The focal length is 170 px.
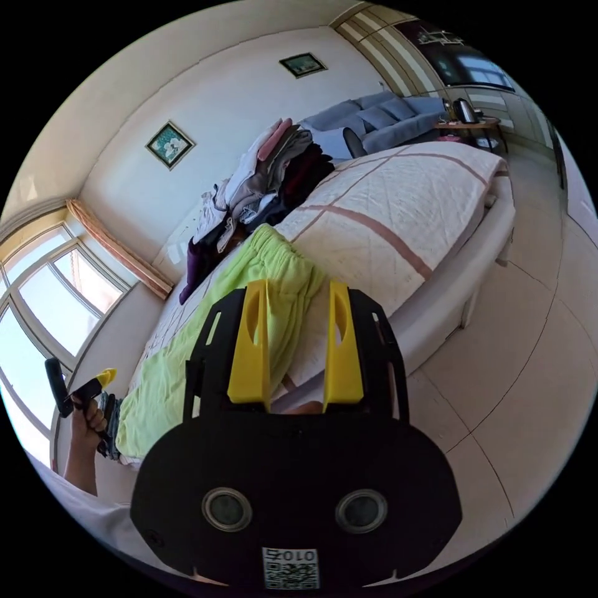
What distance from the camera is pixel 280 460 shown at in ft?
0.127

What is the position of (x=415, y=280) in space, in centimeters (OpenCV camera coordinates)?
(11.9, -2.6, 15.2)

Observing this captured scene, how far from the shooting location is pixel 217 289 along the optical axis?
0.955ft

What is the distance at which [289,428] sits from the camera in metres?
0.046

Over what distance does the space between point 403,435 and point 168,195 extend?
2835mm

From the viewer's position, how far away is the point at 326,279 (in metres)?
0.197

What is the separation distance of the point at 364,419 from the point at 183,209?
270.6 cm

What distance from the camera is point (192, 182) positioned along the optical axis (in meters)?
1.672

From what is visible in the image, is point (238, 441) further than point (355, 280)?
No

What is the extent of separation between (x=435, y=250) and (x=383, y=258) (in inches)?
2.37

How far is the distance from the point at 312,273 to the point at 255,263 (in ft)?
0.314

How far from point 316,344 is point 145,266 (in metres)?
2.720

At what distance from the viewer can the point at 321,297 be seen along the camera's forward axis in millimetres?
193

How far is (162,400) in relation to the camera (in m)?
0.291

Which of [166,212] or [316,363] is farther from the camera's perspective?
[166,212]

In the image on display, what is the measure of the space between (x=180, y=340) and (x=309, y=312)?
0.340 m

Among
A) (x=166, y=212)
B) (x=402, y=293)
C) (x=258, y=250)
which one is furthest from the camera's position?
(x=166, y=212)

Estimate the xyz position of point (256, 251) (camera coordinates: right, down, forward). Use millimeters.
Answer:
(-61, -78, 236)

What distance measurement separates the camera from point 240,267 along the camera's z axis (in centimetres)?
25.6

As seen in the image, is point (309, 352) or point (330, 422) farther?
point (309, 352)

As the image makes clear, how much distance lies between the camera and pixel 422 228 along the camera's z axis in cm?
15.3

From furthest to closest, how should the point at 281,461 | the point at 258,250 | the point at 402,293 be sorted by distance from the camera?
the point at 258,250 > the point at 402,293 > the point at 281,461

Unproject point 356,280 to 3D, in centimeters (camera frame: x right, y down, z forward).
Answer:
(6.2, -2.8, 17.8)
